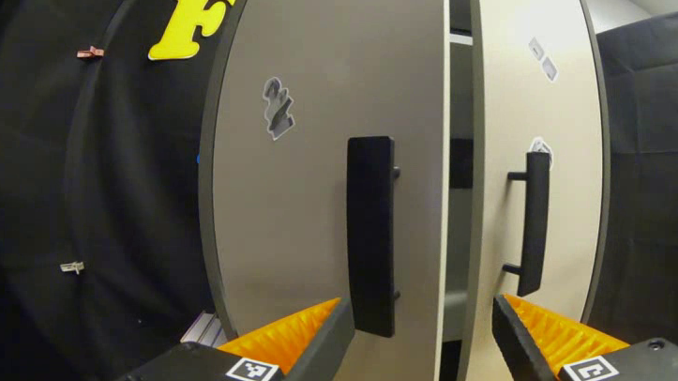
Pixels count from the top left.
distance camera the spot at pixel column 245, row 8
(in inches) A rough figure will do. Approximately 12 in.
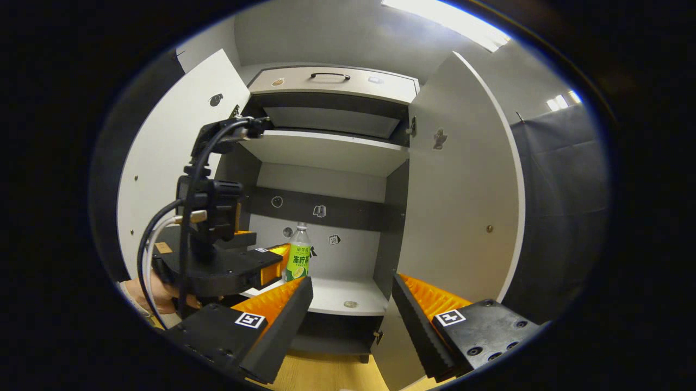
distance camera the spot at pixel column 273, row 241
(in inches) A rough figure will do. Approximately 21 in.
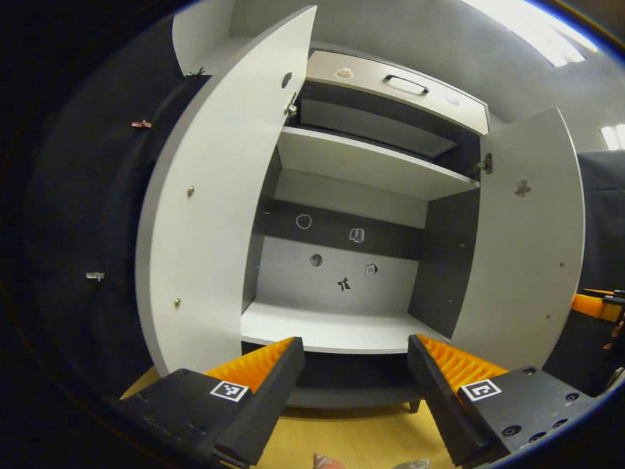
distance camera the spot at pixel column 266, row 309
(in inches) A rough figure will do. Approximately 22 in.
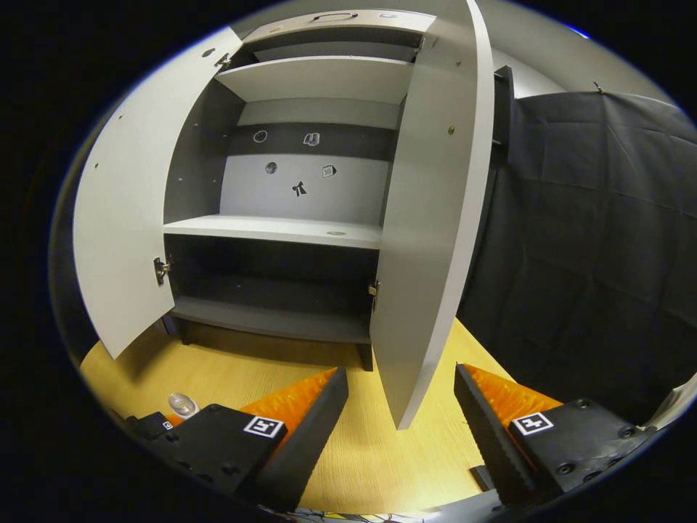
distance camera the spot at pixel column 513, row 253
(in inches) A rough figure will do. Approximately 32 in.
